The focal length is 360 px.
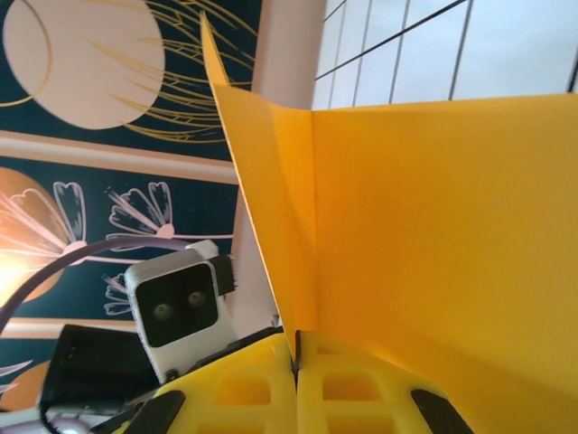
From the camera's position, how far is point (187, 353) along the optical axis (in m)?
0.201

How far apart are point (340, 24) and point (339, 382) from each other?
1.931 feet

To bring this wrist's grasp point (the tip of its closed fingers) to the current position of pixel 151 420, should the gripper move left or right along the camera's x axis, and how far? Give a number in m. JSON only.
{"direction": "left", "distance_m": 0.024}

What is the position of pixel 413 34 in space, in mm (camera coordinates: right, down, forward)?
(120, -179, 341)

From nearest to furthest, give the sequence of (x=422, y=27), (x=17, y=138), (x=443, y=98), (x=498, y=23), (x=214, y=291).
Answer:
(x=214, y=291), (x=498, y=23), (x=443, y=98), (x=422, y=27), (x=17, y=138)

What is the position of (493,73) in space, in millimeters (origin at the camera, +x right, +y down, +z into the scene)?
(139, -99, 239)

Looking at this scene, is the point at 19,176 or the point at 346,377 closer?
the point at 346,377

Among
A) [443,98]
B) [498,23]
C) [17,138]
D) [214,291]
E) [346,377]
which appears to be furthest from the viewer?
[17,138]

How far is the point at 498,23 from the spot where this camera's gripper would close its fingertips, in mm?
262

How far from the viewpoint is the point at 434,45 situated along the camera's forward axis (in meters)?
0.306

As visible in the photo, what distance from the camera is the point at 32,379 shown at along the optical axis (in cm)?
70.8

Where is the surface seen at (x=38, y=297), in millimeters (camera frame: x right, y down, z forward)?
(-484, 147, 683)

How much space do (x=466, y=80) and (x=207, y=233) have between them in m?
0.557

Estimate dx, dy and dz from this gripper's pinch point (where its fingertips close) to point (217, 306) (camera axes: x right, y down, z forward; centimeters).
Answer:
(-4.2, 1.4, 10.7)

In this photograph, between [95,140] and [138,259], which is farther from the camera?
[138,259]

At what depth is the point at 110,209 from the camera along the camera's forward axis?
2.209 feet

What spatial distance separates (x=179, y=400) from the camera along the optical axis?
60mm

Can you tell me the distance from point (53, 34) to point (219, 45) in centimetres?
27.7

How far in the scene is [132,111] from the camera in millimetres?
646

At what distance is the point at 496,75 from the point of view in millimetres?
236

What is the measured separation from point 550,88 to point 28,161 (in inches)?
29.52

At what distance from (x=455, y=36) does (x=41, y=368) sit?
0.878 meters

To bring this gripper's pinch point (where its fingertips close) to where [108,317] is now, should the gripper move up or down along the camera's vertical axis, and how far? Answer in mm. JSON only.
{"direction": "down", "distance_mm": 160}

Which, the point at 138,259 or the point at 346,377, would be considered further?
the point at 138,259

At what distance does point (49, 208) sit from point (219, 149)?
13.08 inches

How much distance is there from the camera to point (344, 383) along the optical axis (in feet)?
0.232

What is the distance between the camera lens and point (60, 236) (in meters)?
0.668
